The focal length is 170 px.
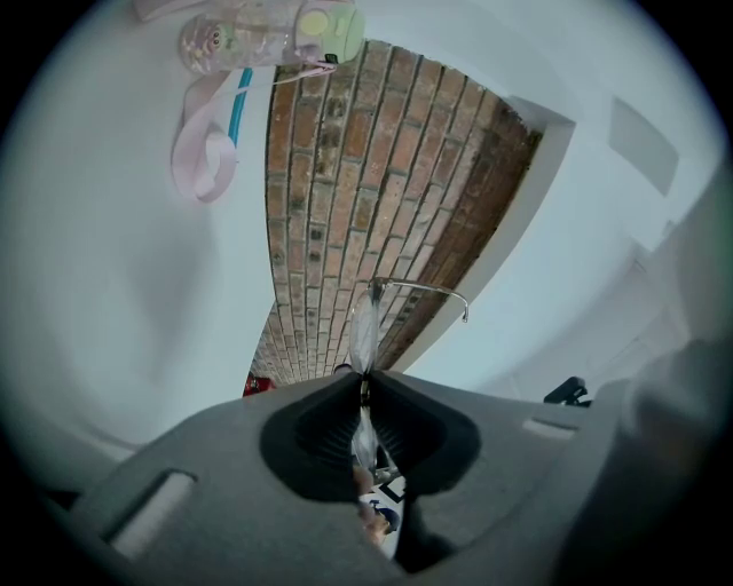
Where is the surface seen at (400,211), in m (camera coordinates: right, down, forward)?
(0.095, -0.223, 0.455)

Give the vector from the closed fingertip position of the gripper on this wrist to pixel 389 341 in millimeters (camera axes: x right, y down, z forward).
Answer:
(128, 242, 858)

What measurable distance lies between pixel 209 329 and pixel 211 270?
0.357ft

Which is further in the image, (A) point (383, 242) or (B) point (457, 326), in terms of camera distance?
(B) point (457, 326)

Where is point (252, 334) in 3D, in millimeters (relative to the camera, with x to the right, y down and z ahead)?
(-341, 133, 456)

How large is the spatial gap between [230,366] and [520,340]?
1.313 metres

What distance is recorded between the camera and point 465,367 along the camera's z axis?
97.8cm

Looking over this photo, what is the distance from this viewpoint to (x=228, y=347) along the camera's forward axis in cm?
32.7

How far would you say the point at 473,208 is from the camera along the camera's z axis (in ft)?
1.494

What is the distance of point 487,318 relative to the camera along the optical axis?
0.600 meters

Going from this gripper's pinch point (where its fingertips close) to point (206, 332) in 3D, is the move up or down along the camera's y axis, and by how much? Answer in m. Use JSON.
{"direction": "down", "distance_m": 0.023}

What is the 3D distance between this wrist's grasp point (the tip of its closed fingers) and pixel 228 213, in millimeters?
360

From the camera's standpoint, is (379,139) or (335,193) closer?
(379,139)

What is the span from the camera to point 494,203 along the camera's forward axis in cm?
43.9

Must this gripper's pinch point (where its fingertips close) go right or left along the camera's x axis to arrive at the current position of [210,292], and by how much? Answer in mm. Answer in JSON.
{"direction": "left", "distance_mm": 286}

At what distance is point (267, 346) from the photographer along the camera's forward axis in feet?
2.915

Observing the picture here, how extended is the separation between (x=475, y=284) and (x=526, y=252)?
191 millimetres

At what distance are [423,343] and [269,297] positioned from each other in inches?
28.50

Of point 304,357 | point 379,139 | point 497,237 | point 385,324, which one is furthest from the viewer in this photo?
point 304,357

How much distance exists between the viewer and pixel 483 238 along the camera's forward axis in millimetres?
529

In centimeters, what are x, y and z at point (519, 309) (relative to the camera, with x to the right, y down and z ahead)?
(63.3, 7.9, 57.7)

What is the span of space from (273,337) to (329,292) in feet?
1.507

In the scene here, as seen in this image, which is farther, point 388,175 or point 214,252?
point 388,175

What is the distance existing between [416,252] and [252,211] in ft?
1.600

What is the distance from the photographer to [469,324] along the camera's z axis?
0.622m

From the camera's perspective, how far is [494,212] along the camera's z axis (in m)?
0.461

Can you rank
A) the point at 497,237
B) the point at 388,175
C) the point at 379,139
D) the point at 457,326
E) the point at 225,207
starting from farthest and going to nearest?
the point at 457,326
the point at 497,237
the point at 388,175
the point at 379,139
the point at 225,207
